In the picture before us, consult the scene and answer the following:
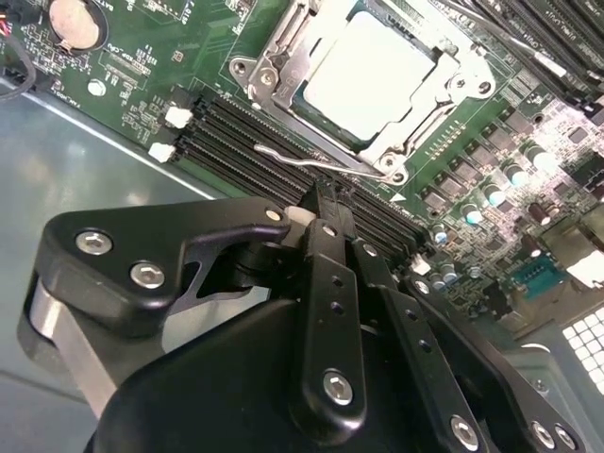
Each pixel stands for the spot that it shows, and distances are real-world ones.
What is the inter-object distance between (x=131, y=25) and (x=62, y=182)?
9.3 cm

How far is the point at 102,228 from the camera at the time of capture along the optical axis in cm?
7.4

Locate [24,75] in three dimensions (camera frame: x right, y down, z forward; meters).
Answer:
(-0.124, -0.067, 0.166)

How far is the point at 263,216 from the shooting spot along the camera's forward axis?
107mm

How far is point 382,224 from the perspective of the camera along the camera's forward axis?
0.208 m

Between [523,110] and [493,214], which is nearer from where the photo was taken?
[523,110]

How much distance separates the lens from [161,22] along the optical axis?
15.7 centimetres

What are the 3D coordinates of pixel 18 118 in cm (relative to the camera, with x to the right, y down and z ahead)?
(-13.4, -5.0, 17.6)

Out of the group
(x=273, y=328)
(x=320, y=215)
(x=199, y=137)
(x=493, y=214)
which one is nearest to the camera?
(x=273, y=328)

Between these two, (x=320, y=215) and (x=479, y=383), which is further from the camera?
(x=320, y=215)

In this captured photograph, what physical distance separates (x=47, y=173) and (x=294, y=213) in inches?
5.94

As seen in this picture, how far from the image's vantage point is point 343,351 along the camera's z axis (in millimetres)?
71

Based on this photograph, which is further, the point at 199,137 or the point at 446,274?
the point at 446,274

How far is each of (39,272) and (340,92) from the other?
5.20 inches

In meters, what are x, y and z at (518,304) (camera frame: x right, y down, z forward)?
(0.131, 0.048, 0.223)

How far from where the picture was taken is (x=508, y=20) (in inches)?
5.86

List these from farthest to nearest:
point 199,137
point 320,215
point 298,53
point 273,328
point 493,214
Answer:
point 493,214 → point 199,137 → point 298,53 → point 320,215 → point 273,328

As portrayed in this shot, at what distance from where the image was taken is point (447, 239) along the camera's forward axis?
21.3 cm

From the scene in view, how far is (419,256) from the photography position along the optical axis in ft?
0.677

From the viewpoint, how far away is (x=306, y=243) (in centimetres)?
11.1

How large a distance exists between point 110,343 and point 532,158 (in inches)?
7.38

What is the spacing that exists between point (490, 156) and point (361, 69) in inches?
2.95

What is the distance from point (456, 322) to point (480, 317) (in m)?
0.157
